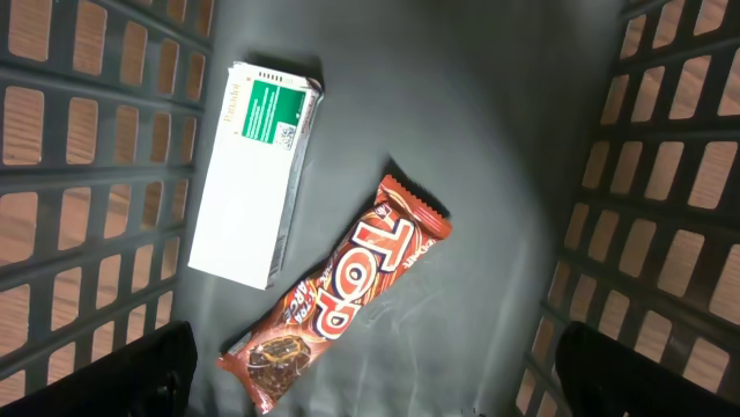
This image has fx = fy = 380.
Can you see the basket? Answer in JSON. Answer: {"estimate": true}
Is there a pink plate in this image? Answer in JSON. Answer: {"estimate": false}
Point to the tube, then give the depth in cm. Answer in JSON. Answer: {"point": null, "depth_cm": null}
